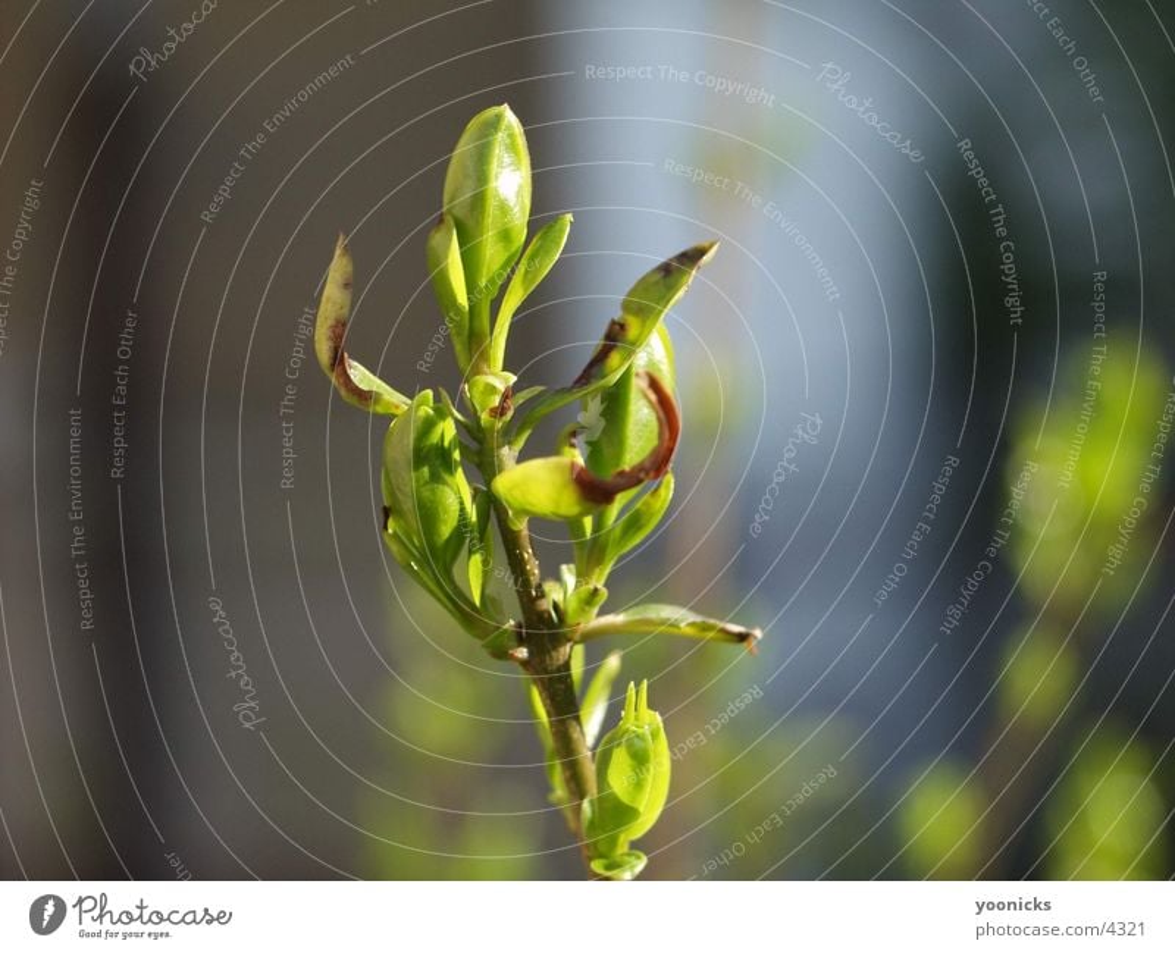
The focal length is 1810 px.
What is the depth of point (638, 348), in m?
0.196
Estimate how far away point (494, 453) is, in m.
0.209
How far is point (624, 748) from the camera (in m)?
0.215
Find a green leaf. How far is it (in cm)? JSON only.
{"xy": [624, 332], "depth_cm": 19.4}
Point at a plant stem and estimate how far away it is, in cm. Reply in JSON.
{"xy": [544, 648], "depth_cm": 21.0}
